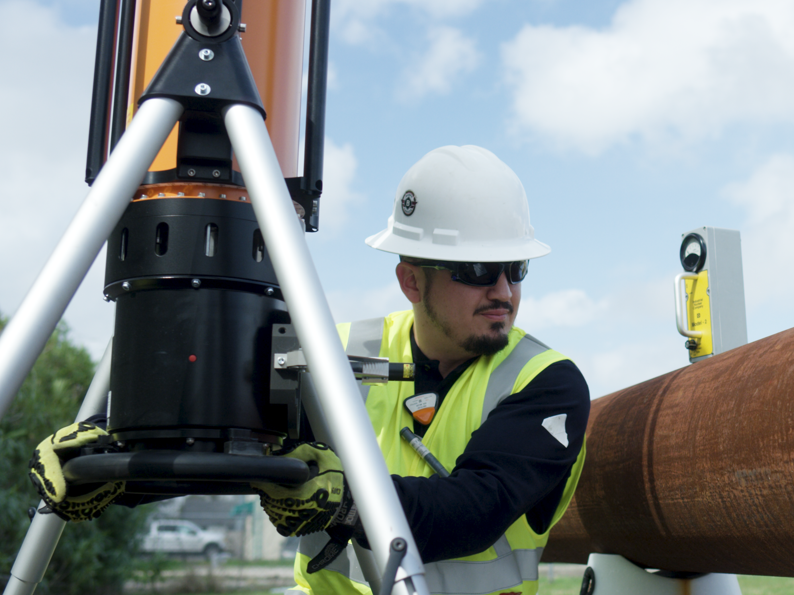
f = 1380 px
- Need the closer of the yellow radiation monitor device at x=710, y=292 and the black safety glasses at x=481, y=271 to the camera.
= black safety glasses
- What's the overall length of the black safety glasses at x=481, y=271? Report lengths in m. Roughly is fine.
= 0.2
- Give an estimate of the overall length of the yellow radiation monitor device at x=710, y=292. Report lengths in m. Roughly is fine.
= 0.3
- Can you see whether the white hard hat at x=460, y=210 or the yellow and black work glove at x=314, y=503 is farther from the camera?
= white hard hat
- Can the hand, opened 0.1 m, get around the white hard hat at x=460, y=210?
= no
- What's the actual width across the yellow and black work glove at x=314, y=503? Report lengths in m. Roughly is fine.
= 0.1
